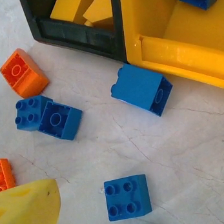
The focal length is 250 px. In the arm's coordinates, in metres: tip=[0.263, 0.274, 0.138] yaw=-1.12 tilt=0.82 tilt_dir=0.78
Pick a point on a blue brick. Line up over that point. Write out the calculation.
Blue brick: pixel (127, 196)
Where the gripper would land: (199, 182)
Error right in the image ≈ -0.056 m
Error up in the image ≈ -0.011 m
Image right, in the arm's axes = (cos(yaw), sin(yaw)) = (cos(-1.12), sin(-1.12)) = (0.436, -0.900)
Image up, in the arm's axes = (-sin(yaw), cos(yaw)) = (0.900, 0.436)
Move = error right × image right + error up × image up = -0.056 × (0.436, -0.900) + (-0.011) × (0.900, 0.436) = (-0.034, 0.046) m
New position = tip + move = (0.263, 0.274) + (-0.034, 0.046) = (0.229, 0.320) m
Length of the move = √((-0.034)² + 0.046²) = 0.057 m
Lined up before moving (within 0.02 m)? 0.057 ≥ 0.02, so no
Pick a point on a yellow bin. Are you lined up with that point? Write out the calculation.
Yellow bin: pixel (199, 62)
Where the gripper would land: (199, 182)
Error right in the image ≈ 0.013 m
Error up in the image ≈ 0.084 m
Image right, in the arm's axes = (cos(yaw), sin(yaw)) = (cos(-1.12), sin(-1.12)) = (0.436, -0.900)
Image up, in the arm's axes = (-sin(yaw), cos(yaw)) = (0.900, 0.436)
Move = error right × image right + error up × image up = 0.013 × (0.436, -0.900) + 0.084 × (0.900, 0.436) = (0.081, 0.025) m
New position = tip + move = (0.263, 0.274) + (0.081, 0.025) = (0.344, 0.299) m
Length of the move = √(0.081² + 0.025²) = 0.085 m
Lined up (within 0.02 m)? 0.085 ≥ 0.02, so no
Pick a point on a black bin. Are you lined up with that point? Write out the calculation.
Black bin: pixel (64, 33)
Where the gripper would land: (199, 182)
Error right in the image ≈ -0.116 m
Error up in the image ≈ 0.139 m
Image right, in the arm's axes = (cos(yaw), sin(yaw)) = (cos(-1.12), sin(-1.12)) = (0.436, -0.900)
Image up, in the arm's axes = (-sin(yaw), cos(yaw)) = (0.900, 0.436)
Move = error right × image right + error up × image up = -0.116 × (0.436, -0.900) + 0.139 × (0.900, 0.436) = (0.075, 0.165) m
New position = tip + move = (0.263, 0.274) + (0.075, 0.165) = (0.338, 0.439) m
Length of the move = √(0.075² + 0.165²) = 0.181 m
Lined up (within 0.02 m)? 0.181 ≥ 0.02, so no
